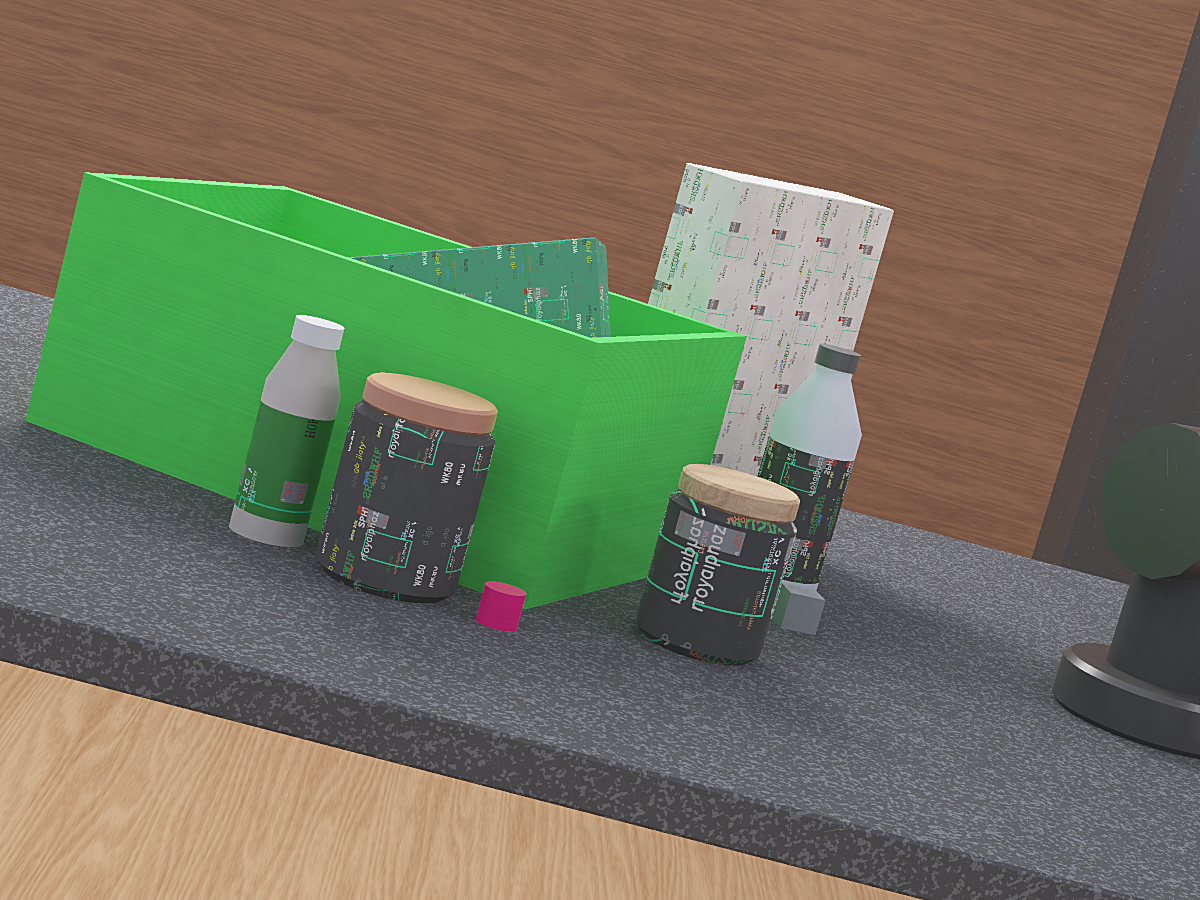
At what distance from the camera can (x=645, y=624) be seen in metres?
1.629

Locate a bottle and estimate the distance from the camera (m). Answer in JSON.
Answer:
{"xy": [815, 457], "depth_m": 1.829}

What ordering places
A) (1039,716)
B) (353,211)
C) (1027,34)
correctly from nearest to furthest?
(1039,716)
(353,211)
(1027,34)

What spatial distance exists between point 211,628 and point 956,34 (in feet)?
10.998

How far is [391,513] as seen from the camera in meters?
1.546

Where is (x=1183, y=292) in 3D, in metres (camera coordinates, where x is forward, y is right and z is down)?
(2.933, 0.643, -0.174)

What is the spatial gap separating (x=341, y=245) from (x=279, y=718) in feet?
2.158

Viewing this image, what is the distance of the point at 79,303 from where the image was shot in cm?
174.1

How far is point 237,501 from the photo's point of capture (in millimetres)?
1620

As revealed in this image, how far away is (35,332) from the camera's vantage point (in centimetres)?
207.6

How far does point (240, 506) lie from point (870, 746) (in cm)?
40.7

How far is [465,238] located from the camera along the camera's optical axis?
186.14 inches

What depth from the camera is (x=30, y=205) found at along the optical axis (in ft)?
15.889

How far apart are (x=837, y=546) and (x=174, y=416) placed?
0.611m

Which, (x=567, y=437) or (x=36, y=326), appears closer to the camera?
(x=567, y=437)

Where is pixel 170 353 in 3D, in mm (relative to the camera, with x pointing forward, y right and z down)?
(1716, -277, -62)

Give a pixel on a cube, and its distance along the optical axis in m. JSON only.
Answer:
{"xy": [798, 609], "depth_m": 1.765}

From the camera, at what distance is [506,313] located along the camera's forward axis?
162.0cm

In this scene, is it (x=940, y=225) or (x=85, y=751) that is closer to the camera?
(x=85, y=751)
